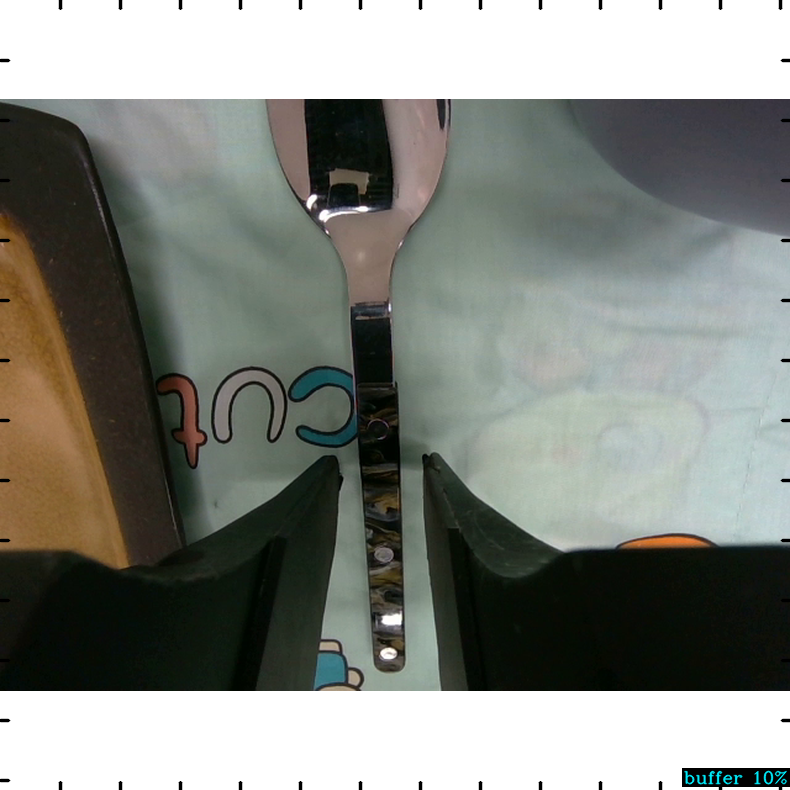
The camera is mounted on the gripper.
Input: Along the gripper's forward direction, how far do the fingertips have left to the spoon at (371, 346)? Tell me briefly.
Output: The spoon at (371, 346) is 0.8 inches ahead.
